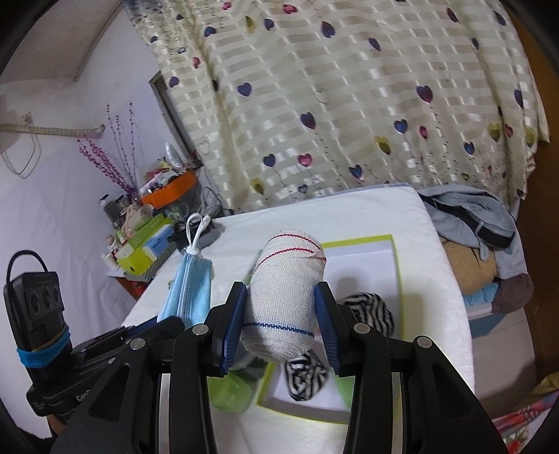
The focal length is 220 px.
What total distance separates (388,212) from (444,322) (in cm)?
27.5

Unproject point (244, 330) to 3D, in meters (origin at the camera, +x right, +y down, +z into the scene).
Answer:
(-0.017, 0.049, 0.102)

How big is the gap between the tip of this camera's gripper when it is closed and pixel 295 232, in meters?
0.040

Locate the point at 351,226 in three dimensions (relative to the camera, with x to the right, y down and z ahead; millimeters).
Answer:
(155, -16, 432)

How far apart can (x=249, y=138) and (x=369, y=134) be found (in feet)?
1.337

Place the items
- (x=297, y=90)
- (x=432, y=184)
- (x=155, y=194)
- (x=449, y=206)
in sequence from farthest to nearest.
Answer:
(x=155, y=194), (x=432, y=184), (x=297, y=90), (x=449, y=206)

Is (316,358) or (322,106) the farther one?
(322,106)

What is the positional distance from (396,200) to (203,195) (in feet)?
2.840

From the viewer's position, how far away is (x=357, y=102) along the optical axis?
549mm

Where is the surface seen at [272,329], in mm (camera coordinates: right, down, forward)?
(-3, 46, 96)

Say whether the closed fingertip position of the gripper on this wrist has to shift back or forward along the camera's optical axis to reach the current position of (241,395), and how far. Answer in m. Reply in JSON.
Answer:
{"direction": "forward", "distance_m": 0.073}

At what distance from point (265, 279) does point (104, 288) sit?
139.5 centimetres

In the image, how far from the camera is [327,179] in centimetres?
75.7

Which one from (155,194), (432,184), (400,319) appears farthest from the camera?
(155,194)

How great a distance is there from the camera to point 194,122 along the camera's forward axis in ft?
2.111

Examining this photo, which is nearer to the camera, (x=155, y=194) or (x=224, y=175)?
(x=224, y=175)

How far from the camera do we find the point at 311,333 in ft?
0.340

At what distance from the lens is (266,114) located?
0.646 metres

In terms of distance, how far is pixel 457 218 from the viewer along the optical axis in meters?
0.459

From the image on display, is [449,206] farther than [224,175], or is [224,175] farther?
[224,175]

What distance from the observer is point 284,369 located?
22.4 centimetres

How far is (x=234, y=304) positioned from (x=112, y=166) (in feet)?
4.425

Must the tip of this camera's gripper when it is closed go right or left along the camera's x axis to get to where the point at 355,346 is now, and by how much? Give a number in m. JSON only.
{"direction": "right", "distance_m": 0.029}

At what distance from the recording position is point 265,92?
60.8 cm

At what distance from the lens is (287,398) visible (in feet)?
0.665

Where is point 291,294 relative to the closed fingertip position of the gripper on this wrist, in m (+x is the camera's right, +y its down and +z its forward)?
(0.006, -0.005, -0.021)

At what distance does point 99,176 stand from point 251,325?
143.3 cm
